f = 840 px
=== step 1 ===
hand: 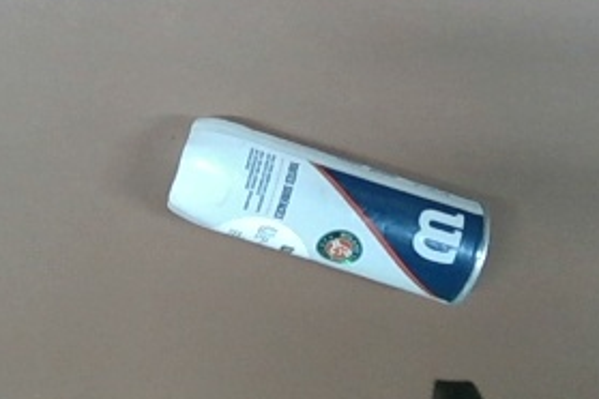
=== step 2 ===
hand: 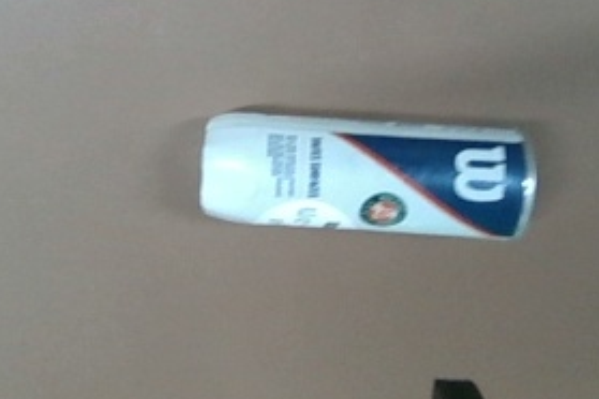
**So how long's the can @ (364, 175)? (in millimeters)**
215 mm.

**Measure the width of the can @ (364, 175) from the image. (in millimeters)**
71 mm.

